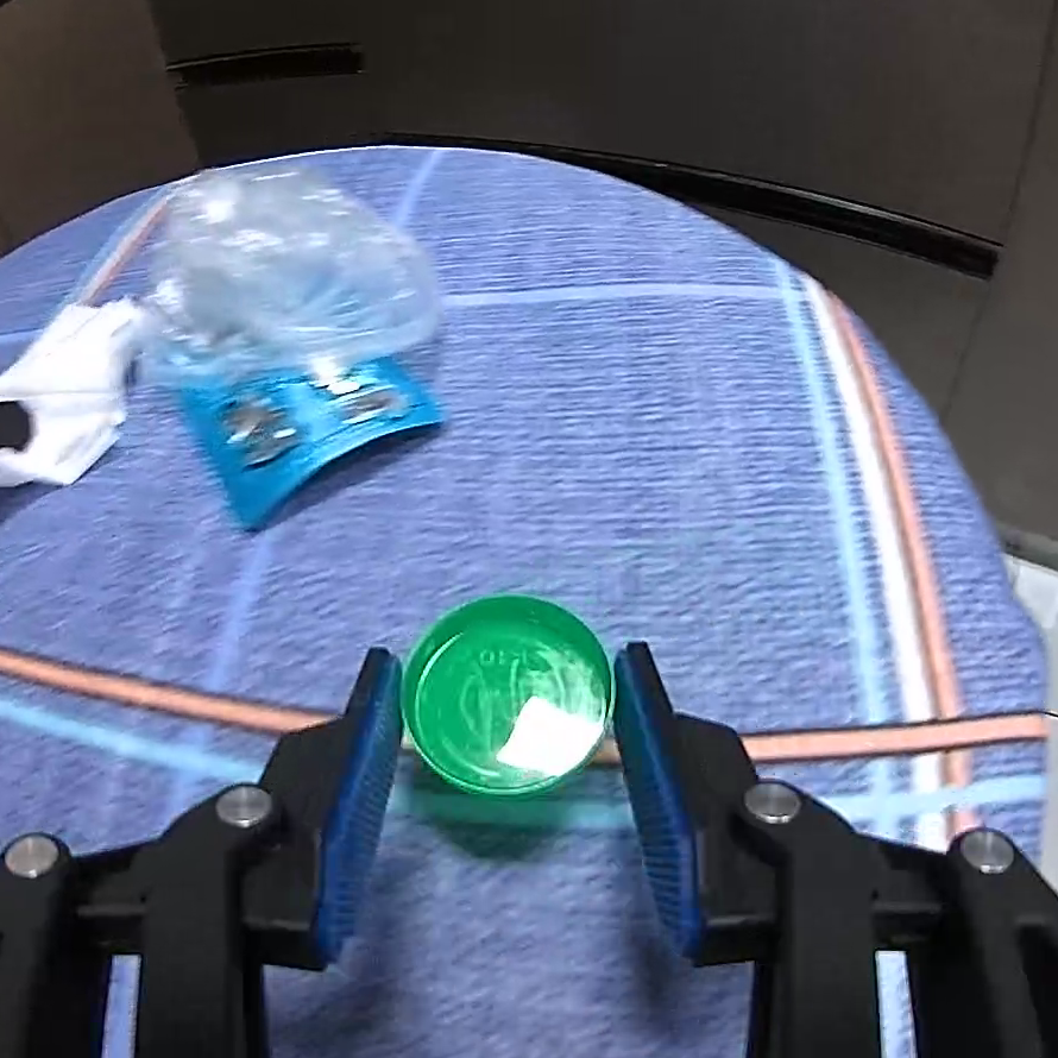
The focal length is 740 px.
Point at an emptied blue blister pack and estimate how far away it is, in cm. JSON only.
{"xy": [268, 434], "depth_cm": 20.2}
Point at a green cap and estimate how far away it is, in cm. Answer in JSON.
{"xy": [505, 686], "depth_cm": 12.2}
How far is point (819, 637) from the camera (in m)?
0.150
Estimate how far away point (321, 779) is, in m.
0.086
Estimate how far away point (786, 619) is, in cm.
15.4
